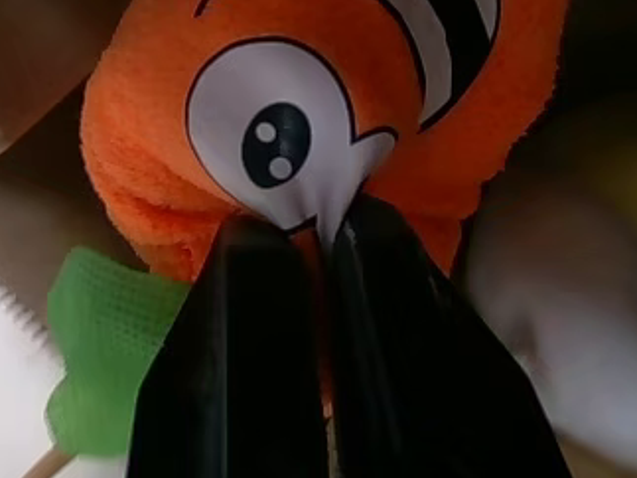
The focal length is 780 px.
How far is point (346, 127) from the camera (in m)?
0.08
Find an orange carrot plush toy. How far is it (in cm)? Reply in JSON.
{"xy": [352, 36], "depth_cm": 8.7}
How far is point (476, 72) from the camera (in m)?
0.10
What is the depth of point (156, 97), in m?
0.09
